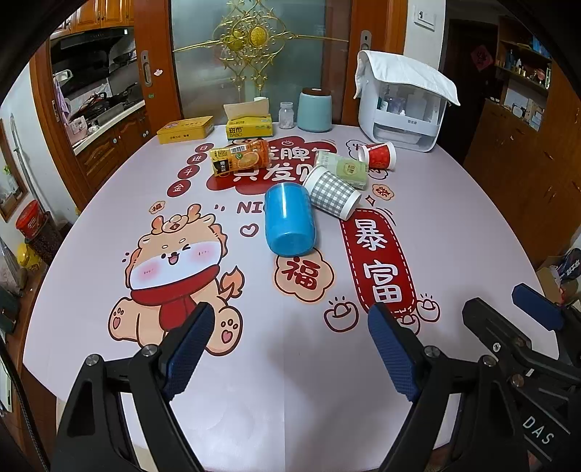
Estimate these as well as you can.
is the grey checked paper cup near (331, 195) narrow enough for a gripper opening of 7.8 cm? -> Yep
In the photo, does the red paper cup near (378, 156) lie right or left of the blue cup near (289, 225)? -> Right
Is the blue cup near (289, 225) less than 16 cm in width? -> Yep
depth relative to the camera, the red paper cup near (378, 156) vs the blue cup near (289, 225): farther or closer? -> Farther
